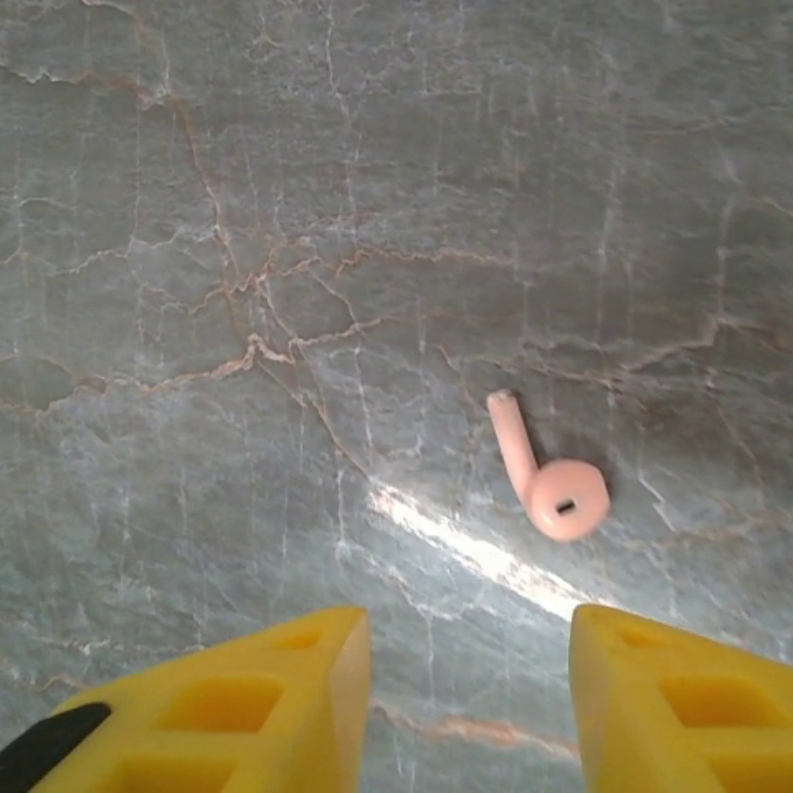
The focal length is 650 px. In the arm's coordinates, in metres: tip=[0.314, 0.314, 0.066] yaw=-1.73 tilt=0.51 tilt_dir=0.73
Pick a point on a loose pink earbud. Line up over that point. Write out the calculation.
Loose pink earbud: pixel (549, 483)
Where the gripper would land: (543, 546)
Error right in the image ≈ 0.000 m
Error up in the image ≈ 0.012 m
Image right, in the arm's axes = (cos(yaw), sin(yaw)) = (cos(-1.73), sin(-1.73)) = (-0.159, -0.987)
Image up, in the arm's axes = (-sin(yaw), cos(yaw)) = (0.987, -0.159)
Move = error right * image right + error up * image up = 0.000 * (-0.159, -0.987) + 0.012 * (0.987, -0.159) = (0.012, -0.002) m
Target = tip + move = (0.314, 0.314) + (0.012, -0.002) = (0.326, 0.312) m
Length of the move = sqrt(0.012^2 + (-0.002)^2) = 0.012 m
Already lined up (within 0.02 m)? 0.012 < 0.02, so yes
